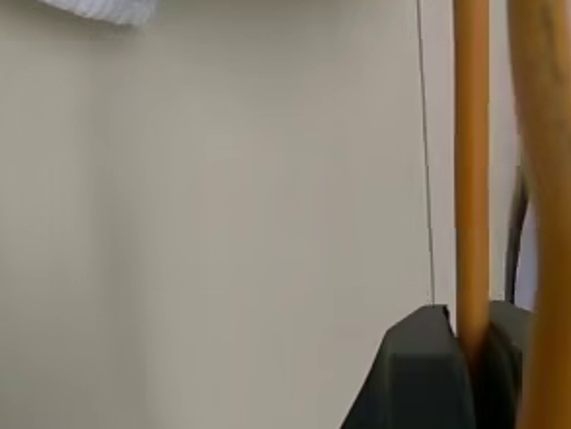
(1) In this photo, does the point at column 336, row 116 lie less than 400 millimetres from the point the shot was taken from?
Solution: yes
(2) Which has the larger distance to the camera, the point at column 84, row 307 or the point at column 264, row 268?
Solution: point at column 264, row 268
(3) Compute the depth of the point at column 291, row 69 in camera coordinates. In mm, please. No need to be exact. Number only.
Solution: 227
